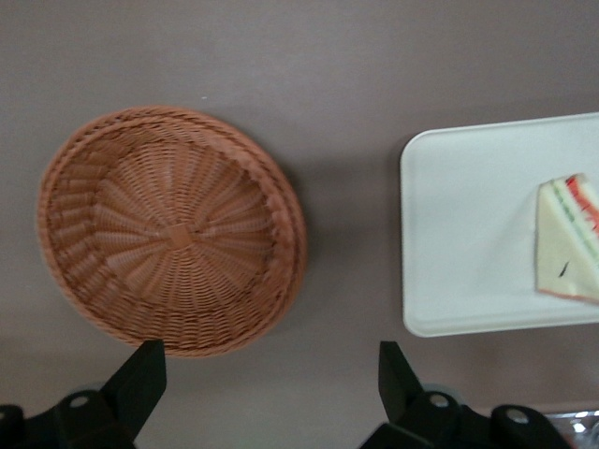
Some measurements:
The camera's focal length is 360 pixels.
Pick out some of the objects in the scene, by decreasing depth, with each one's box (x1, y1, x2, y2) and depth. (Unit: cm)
brown wicker basket: [37, 107, 307, 356], 43.1 cm
white rectangular tray: [401, 113, 599, 337], 42.7 cm

